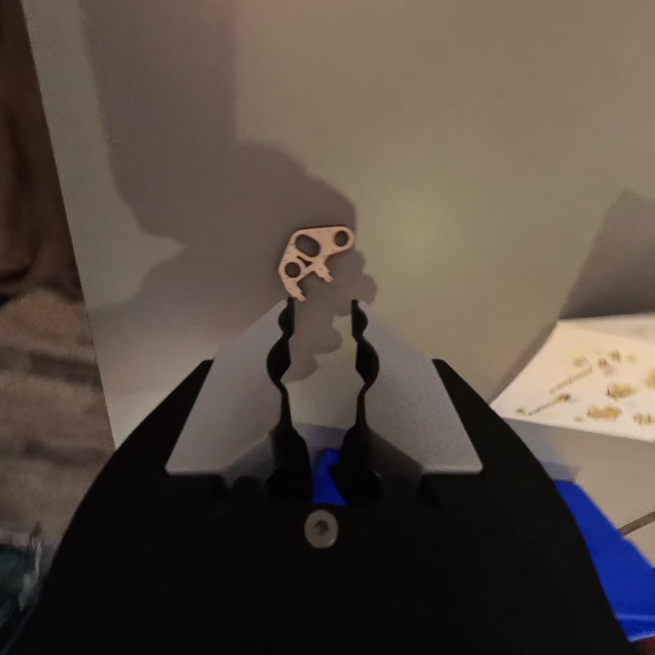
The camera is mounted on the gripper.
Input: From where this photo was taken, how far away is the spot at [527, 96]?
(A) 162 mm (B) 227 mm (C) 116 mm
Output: C
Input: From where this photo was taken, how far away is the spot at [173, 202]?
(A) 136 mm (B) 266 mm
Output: A
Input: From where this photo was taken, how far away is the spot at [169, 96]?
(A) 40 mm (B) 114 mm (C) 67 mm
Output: B
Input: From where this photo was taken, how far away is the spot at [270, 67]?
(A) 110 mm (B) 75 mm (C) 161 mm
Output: A
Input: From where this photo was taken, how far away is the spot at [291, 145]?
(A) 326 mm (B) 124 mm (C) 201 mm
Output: B
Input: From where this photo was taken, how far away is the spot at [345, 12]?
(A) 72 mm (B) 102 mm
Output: B
